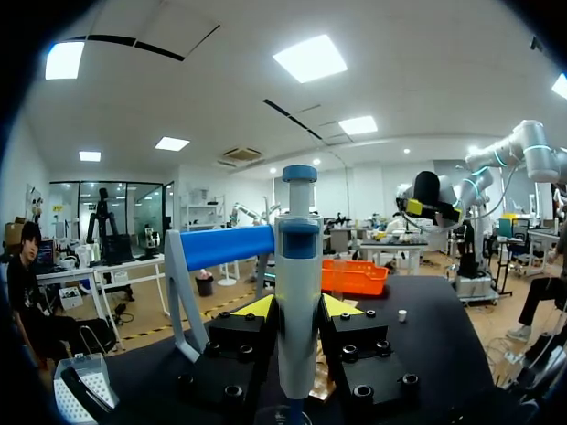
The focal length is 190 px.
How far is pixel [360, 207] from pixel [253, 207]?
Options: 5.0 feet | 11.0 feet
Answer: 11.0 feet
Is pixel [324, 134] less than 5 feet from the camera?
Options: Yes | No
Answer: No
What's the distance to pixel [236, 108] from the camera position?
Options: 16.3 feet | 4.0 feet | 8.0 feet
Answer: 8.0 feet
How far away from the viewer does pixel [196, 260] sit?
Options: 1.0 feet | 2.2 feet | 0.5 feet | 4.7 feet
Answer: 1.0 feet
Which is more close to camera, pixel [362, 100] or pixel [432, 140]?
Options: pixel [362, 100] | pixel [432, 140]
Answer: pixel [362, 100]
Which is the more distant of pixel [360, 207] and pixel [253, 207]?
Options: pixel [253, 207] | pixel [360, 207]
Answer: pixel [253, 207]
How far is pixel [324, 134] to pixel [236, 108]?
Options: 5.9 feet | 12.0 feet | 24.7 feet | 2.9 feet
Answer: 5.9 feet
